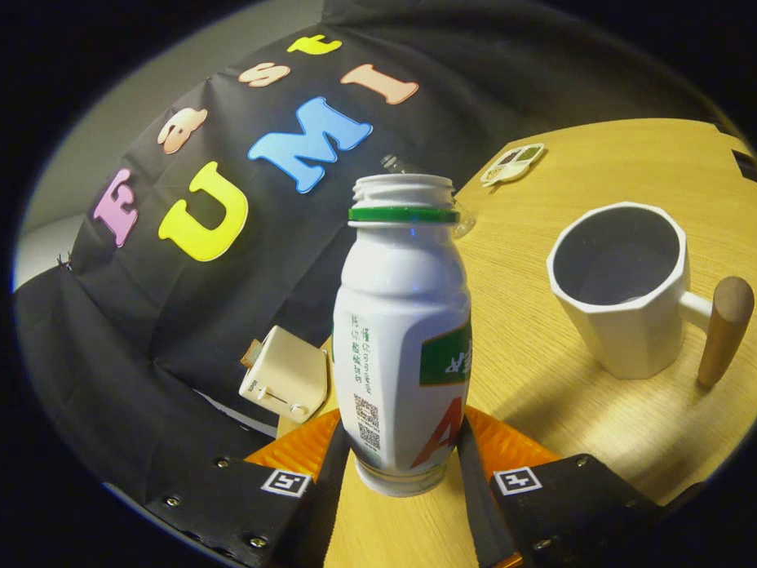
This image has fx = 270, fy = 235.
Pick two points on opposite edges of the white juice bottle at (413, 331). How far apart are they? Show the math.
Actual size ≈ 4.9 cm
Edges: (333, 331), (471, 331)
Size in pixels = 471 - 333 = 138 px
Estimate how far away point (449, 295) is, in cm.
8.6
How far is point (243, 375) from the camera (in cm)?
72.5
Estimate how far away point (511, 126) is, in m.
0.788
